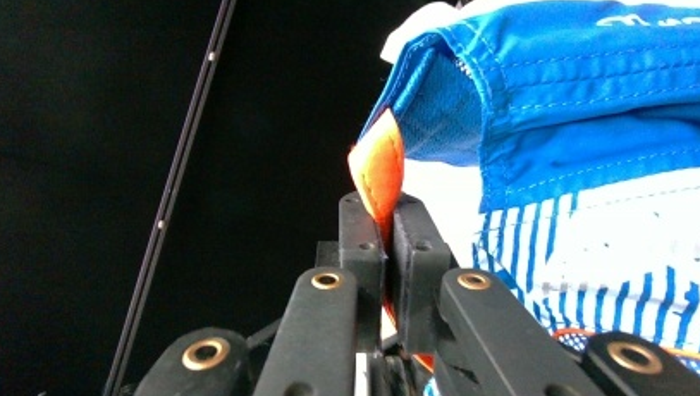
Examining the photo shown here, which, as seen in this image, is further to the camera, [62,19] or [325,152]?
[325,152]

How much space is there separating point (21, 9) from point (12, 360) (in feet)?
3.138

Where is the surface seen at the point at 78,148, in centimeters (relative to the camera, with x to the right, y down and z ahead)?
(-77.1, -13.9, 104.3)

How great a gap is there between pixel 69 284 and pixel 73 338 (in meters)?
0.164

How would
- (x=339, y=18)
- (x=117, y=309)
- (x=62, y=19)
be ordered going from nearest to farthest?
(x=62, y=19) < (x=117, y=309) < (x=339, y=18)

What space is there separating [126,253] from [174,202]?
0.683ft

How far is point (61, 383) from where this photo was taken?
3.579 feet

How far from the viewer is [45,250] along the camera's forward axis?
1.040 m

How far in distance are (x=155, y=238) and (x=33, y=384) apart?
1.731 ft

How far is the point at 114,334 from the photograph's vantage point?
3.713ft

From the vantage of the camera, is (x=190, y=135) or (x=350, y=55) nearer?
(x=190, y=135)

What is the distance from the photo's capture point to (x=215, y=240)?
1.234 m

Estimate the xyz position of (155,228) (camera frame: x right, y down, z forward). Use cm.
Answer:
(-59.5, 9.2, 113.3)

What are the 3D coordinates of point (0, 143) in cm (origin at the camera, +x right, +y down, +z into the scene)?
(-92.9, -14.4, 97.5)

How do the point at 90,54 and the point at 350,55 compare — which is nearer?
the point at 90,54

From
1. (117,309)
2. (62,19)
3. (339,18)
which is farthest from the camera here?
(339,18)

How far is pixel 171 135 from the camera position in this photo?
3.704 ft

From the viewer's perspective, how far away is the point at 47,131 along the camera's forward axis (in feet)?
3.314

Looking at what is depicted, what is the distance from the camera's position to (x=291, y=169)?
1.311 metres

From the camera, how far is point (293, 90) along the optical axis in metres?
1.276

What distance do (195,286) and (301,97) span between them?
0.732 m

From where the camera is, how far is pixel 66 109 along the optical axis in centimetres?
102.1

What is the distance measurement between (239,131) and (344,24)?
20.99 inches
